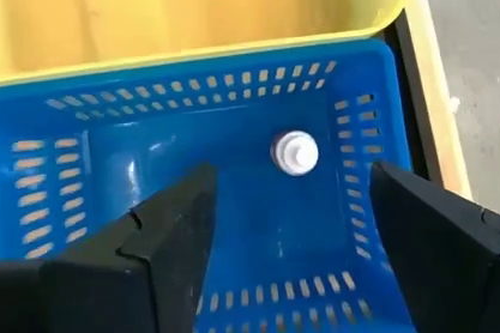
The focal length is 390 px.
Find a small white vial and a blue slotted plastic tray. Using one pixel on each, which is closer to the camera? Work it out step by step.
Small white vial: at (295, 147), depth ≈ 15.6 cm
Blue slotted plastic tray: at (97, 137), depth ≈ 19.2 cm
Comparison: 15.6 < 19.2
Answer: small white vial
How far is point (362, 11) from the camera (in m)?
0.183
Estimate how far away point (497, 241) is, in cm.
6.3
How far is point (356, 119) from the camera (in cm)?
17.0
